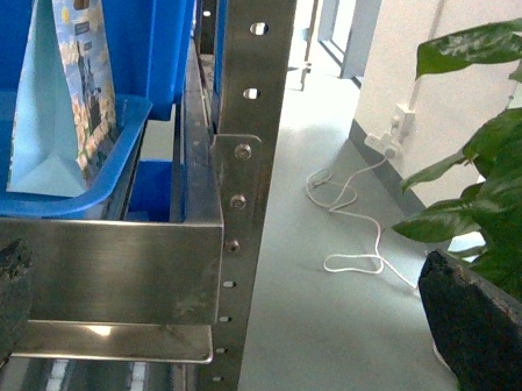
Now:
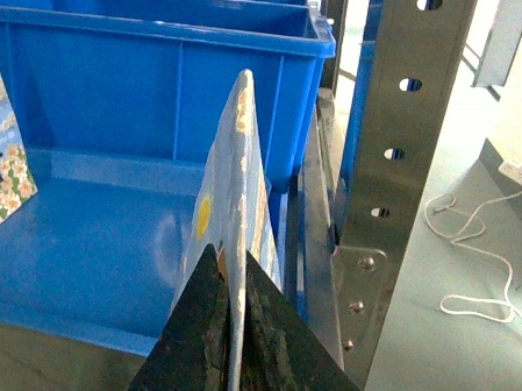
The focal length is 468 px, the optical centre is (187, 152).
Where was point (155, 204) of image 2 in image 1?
hidden
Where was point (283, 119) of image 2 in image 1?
[160, 41]
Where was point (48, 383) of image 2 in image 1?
out of view
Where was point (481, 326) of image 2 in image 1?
[358, 279]
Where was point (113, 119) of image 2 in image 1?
out of view
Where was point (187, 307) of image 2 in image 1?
on the gripper
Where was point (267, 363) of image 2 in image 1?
on the gripper
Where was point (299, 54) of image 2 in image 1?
out of view
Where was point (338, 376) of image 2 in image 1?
on the gripper
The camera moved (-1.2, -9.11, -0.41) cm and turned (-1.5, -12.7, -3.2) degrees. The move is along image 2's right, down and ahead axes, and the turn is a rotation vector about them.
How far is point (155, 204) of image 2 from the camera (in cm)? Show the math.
Same point in image 1: hidden, so can't triangulate
Estimated depth ≈ 48.4 cm
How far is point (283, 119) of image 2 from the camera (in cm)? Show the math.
Same point in image 1: (160, 41)
Lens distortion: small
Without the rotation = (160, 41) rotated by (1.5, 12.7, 3.2) degrees = (271, 28)
Shift in y = 28 - 119 = -91 px
Pixels from centre = 28 - 152 = -124 px
Depth = (focal length · move down - pixels from centre · move ahead) / shift = (468 · (-9.11) - (-124) · (-0.41)) / (-91) = (-4263.48 - 50.84) / (-91) = -4314.32 / (-91) = 47.4 cm
